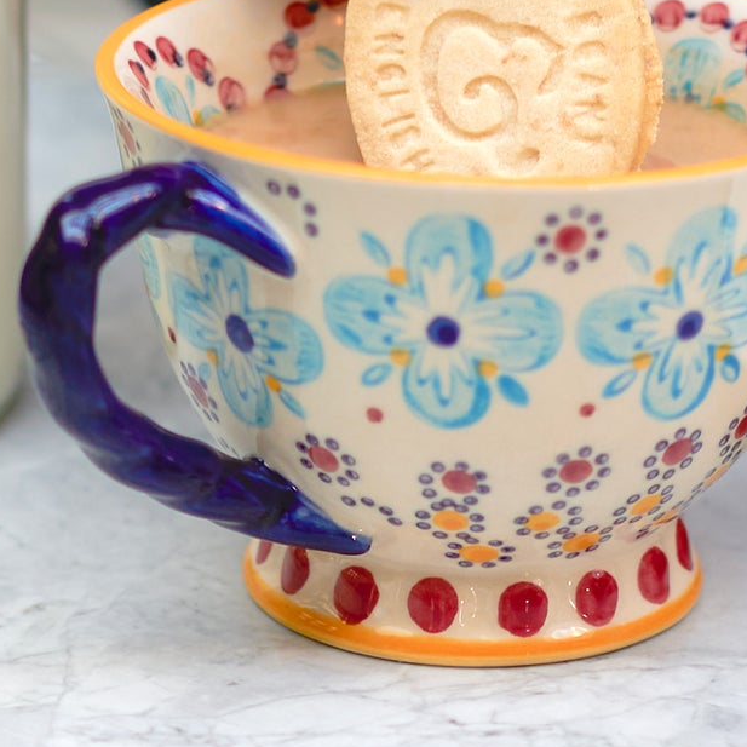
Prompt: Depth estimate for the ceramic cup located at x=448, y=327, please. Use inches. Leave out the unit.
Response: 18.1

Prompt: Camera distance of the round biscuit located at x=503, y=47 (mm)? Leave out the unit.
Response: 499

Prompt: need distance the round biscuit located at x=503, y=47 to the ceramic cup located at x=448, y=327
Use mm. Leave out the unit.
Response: 56

